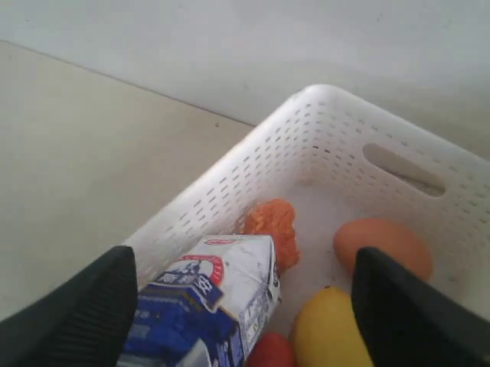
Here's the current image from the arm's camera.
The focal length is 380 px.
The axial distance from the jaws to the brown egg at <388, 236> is 4 in.
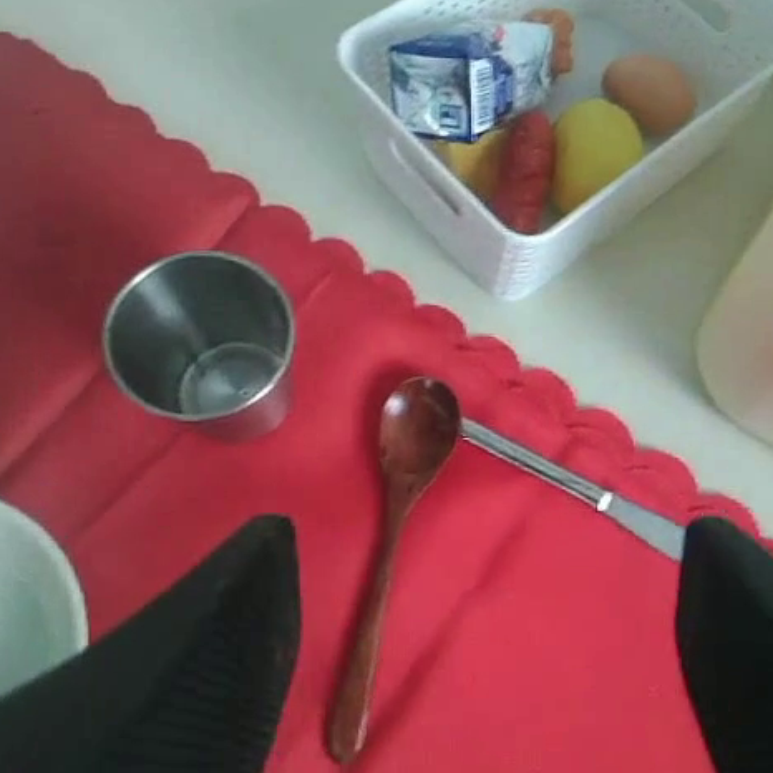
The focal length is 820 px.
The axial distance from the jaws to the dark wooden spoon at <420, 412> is 11 in.
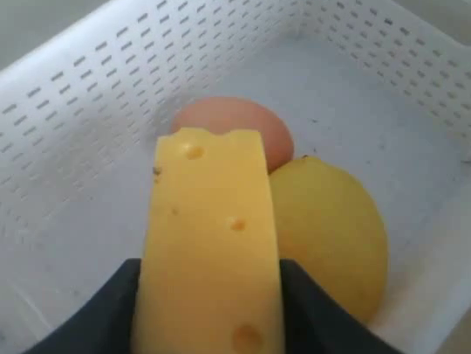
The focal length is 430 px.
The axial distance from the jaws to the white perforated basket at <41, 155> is 3 in.
